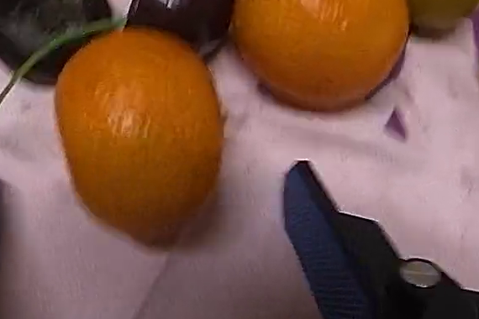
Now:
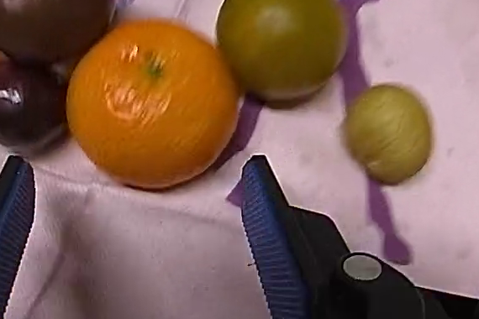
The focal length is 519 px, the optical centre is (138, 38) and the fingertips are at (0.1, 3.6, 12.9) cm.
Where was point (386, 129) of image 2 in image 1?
out of view
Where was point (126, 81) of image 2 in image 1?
out of view
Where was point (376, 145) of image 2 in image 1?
out of view
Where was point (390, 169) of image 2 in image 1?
out of view
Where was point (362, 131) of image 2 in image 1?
out of view
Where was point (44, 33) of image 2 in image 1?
out of view
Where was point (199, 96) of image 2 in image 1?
[387, 7]
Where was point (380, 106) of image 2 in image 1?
out of view
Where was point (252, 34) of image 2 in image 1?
out of view
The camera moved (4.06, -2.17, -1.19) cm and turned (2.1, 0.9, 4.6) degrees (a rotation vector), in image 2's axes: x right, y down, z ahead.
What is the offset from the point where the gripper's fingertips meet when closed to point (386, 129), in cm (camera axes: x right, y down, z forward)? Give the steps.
In image 1: out of view, so can't triangulate
Estimated depth ≈ 12.6 cm
Right of the camera ≈ 6.6 cm
Down from the camera ≈ 2.4 cm
From the fingertips = (right, down, depth) − fingertips = (6.6, 2.4, 12.6) − (0.1, 3.6, 12.9) = (6.5, -1.2, -0.3) cm
Between the fingers? no
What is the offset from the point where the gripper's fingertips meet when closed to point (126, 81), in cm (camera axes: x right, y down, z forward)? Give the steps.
In image 1: out of view, so can't triangulate
Estimated depth ≈ 12.5 cm
Right of the camera = (x − centre x) × depth ÷ focal length = (126 − 138) × 12.5 ÷ 519 = -0.3 cm
Down from the camera = (y − centre y) × depth ÷ focal length = (81 − 38) × 12.5 ÷ 519 = 1.0 cm
From the fingertips = (right, down, depth) − fingertips = (-0.3, 1.0, 12.5) − (0.1, 3.6, 12.9) = (-0.4, -2.6, -0.4) cm
Between the fingers? no
